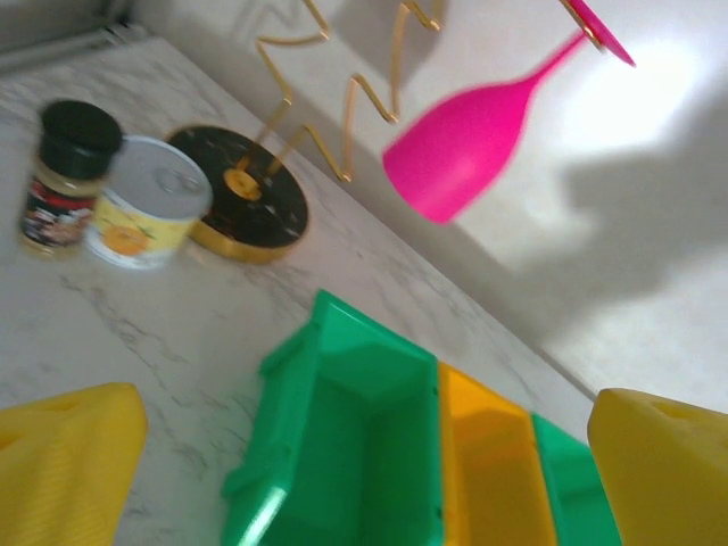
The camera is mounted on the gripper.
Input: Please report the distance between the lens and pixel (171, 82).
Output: About 48 cm
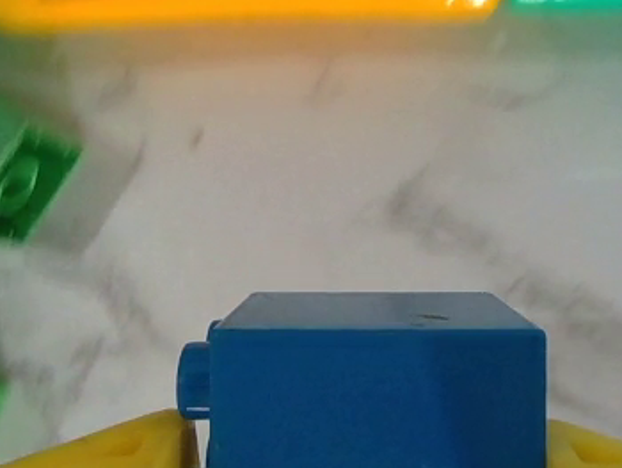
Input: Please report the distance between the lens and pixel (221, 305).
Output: About 19 cm
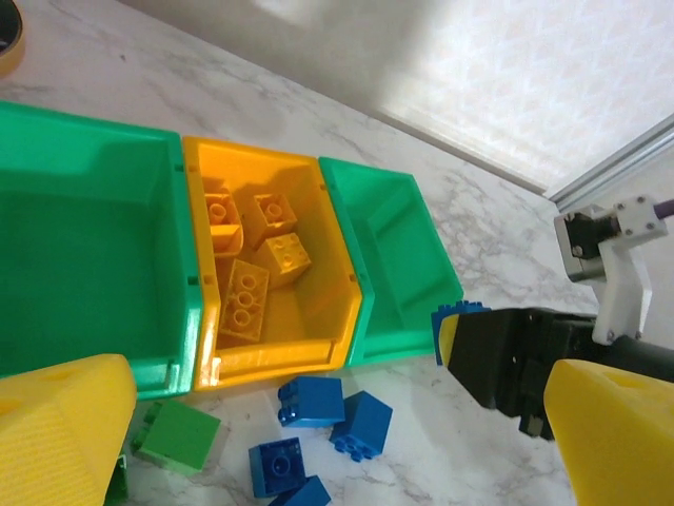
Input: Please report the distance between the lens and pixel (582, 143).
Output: About 74 cm
